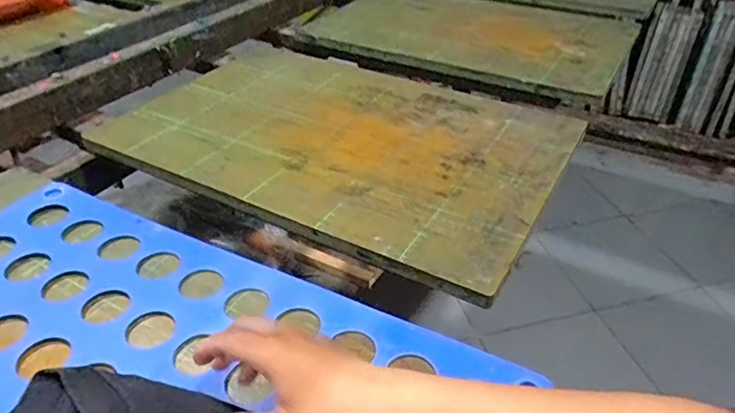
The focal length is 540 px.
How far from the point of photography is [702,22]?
207.1cm

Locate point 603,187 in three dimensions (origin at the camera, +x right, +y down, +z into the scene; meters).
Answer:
(1.017, -0.084, 2.314)

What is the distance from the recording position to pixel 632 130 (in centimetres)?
215.3

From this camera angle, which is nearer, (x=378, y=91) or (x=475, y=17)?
(x=378, y=91)

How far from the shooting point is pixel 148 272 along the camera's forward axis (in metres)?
0.519

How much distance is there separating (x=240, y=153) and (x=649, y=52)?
2199 mm

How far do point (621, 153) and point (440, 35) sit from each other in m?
1.435

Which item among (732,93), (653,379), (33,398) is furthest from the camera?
(732,93)

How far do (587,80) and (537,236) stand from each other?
3.304 ft

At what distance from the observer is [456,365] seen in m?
0.432

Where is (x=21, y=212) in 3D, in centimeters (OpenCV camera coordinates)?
(-37.5, 0.6, 58.1)

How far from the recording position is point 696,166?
2068mm

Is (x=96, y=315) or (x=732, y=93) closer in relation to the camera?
(x=96, y=315)

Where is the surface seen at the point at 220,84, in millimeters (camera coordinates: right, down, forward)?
(-244, -202, 891)

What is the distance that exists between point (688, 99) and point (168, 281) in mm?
2672

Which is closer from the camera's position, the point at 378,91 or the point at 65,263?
the point at 65,263

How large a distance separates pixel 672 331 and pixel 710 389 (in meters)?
0.246

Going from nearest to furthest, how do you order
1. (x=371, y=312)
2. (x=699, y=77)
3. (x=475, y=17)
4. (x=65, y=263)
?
(x=371, y=312)
(x=65, y=263)
(x=475, y=17)
(x=699, y=77)

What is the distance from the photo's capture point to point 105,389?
35.5 cm

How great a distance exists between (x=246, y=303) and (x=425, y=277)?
0.568 ft

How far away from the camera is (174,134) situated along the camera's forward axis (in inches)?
28.30

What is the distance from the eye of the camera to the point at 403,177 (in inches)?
25.62

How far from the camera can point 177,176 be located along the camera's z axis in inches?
26.17
